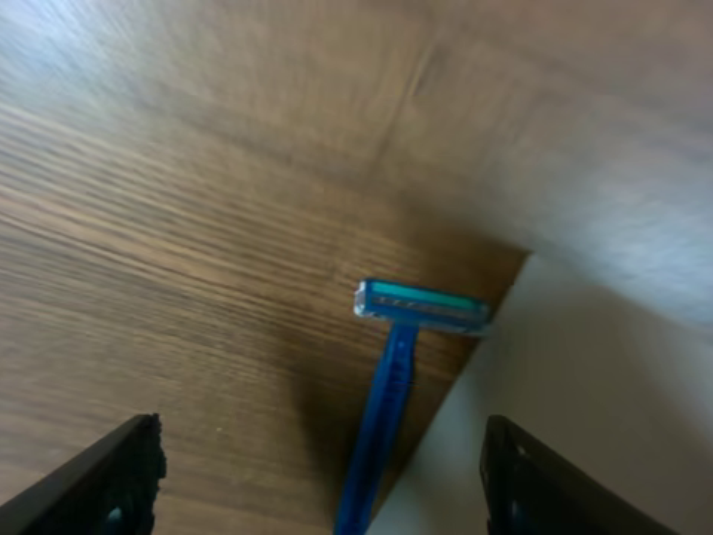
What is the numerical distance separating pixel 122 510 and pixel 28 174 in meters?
0.11

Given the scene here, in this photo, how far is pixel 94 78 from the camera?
0.13 m

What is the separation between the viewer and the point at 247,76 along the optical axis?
0.464 ft

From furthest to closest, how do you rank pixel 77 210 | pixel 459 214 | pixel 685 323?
pixel 685 323, pixel 459 214, pixel 77 210

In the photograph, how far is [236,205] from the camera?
0.498ft

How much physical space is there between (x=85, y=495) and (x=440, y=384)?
0.14m

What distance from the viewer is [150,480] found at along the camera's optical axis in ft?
0.29

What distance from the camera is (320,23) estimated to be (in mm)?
141

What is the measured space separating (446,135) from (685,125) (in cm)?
8.4

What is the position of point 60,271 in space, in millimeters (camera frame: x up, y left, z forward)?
(-1, 95, 148)

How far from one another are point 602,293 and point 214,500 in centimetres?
16.7

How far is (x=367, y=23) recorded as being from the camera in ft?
0.47

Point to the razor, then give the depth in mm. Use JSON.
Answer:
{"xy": [401, 357], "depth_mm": 175}

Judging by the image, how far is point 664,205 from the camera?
177 millimetres

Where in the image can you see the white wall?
(621, 416)

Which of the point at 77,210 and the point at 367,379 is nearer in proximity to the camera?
the point at 77,210

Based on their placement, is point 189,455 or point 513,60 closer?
point 513,60

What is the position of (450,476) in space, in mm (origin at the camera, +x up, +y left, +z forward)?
(-84, -38, 197)

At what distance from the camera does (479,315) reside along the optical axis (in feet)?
0.57
